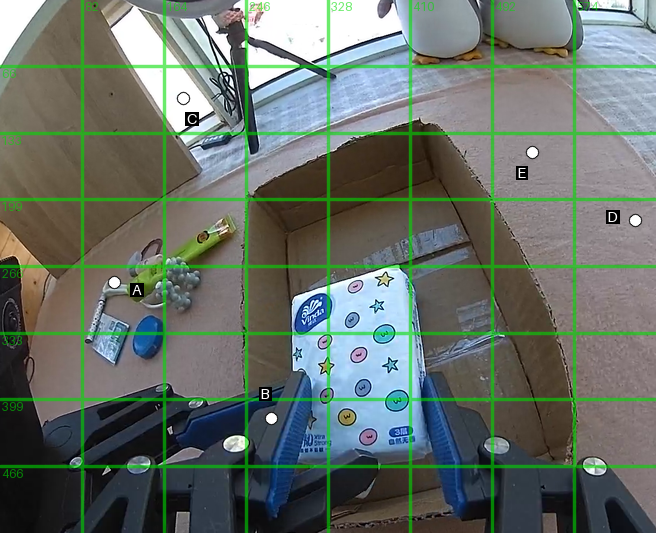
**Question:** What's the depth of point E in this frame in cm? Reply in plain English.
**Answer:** Looks like 26.6 centimetres.

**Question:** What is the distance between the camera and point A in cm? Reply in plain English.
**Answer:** The camera is 46.9 centimetres from point A.

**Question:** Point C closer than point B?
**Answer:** no

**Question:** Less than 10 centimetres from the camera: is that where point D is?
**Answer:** no

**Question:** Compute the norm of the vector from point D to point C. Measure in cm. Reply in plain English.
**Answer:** It comes to 70.2 centimetres.

